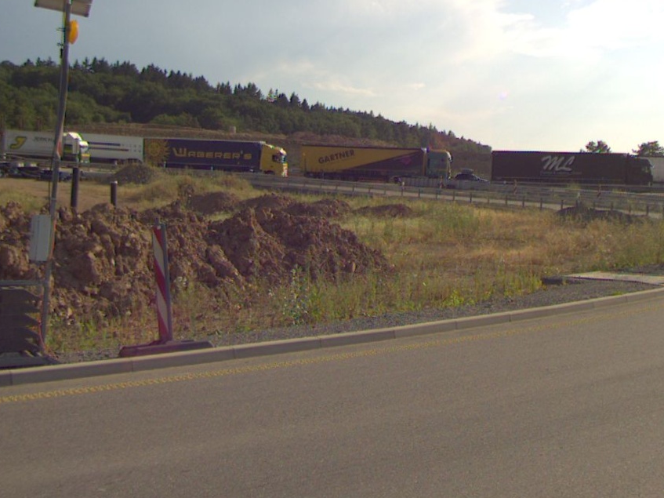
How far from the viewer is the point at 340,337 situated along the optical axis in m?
8.22

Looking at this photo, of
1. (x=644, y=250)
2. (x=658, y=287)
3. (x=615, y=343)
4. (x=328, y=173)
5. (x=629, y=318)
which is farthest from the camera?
(x=328, y=173)

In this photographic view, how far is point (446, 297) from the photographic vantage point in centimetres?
1183

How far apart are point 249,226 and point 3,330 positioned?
359 inches

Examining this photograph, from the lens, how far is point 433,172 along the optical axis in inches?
3106

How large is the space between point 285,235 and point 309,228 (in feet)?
1.81

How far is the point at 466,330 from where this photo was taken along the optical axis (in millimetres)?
8809

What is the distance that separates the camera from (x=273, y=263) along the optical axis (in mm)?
15779

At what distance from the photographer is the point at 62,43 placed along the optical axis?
7332mm

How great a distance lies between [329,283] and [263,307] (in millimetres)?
1393

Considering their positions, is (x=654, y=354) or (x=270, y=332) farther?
(x=270, y=332)

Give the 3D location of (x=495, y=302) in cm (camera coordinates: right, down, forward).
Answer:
(236, 73, 1113)

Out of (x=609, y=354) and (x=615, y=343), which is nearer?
(x=609, y=354)

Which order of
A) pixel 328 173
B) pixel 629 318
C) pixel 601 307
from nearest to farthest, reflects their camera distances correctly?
pixel 629 318 → pixel 601 307 → pixel 328 173

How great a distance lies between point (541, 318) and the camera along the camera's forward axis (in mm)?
9684

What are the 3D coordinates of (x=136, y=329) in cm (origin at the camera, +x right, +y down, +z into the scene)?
(-252, 99, 1010)

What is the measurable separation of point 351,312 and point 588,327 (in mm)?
3329

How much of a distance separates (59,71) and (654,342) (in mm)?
6566

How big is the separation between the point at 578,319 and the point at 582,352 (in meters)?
2.07

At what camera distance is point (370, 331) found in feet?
28.0

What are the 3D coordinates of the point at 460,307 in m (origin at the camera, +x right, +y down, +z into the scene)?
(1.71, 0.74, 10.34)

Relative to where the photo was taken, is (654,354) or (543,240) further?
(543,240)

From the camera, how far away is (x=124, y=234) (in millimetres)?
12530
